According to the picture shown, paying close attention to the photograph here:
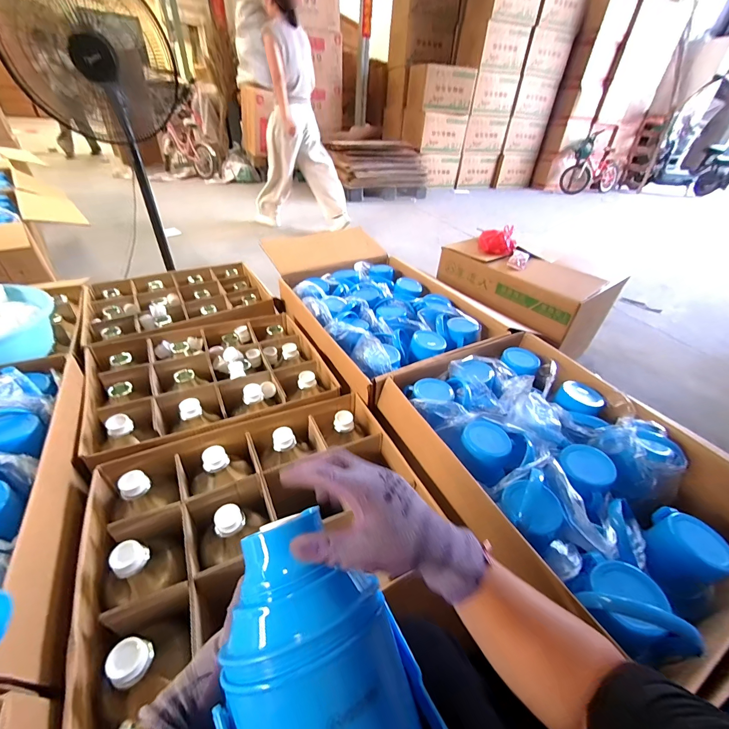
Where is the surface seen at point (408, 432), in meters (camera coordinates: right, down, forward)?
(0.103, 0.157, 0.789)

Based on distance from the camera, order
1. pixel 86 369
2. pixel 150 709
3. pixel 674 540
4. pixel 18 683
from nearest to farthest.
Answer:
pixel 150 709, pixel 18 683, pixel 674 540, pixel 86 369

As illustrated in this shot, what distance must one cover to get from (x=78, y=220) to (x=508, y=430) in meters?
2.45

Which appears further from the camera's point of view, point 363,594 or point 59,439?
point 59,439

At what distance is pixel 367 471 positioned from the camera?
32.5 cm

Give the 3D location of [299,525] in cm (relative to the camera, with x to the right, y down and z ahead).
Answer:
(-6.7, 16.4, 34.5)

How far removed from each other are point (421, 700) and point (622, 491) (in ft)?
2.29

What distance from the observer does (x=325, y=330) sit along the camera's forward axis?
1.03 m

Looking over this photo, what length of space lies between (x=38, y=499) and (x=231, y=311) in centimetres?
74.0

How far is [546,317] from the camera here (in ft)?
4.61

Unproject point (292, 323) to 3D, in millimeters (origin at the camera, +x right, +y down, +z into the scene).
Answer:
(-255, -145, 1203)

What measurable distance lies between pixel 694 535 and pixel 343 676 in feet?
2.16

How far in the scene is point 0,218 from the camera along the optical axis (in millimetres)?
1579

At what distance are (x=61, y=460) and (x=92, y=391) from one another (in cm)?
26.4

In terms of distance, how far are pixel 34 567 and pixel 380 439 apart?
62.9 cm

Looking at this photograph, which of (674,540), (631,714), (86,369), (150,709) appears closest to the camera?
(631,714)

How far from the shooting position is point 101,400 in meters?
0.89

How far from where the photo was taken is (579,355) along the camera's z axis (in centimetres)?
179.7

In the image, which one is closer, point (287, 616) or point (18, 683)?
point (287, 616)

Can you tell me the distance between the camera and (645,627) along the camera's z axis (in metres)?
0.47

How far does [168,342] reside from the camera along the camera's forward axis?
1.06m

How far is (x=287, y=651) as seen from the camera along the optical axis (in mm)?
288
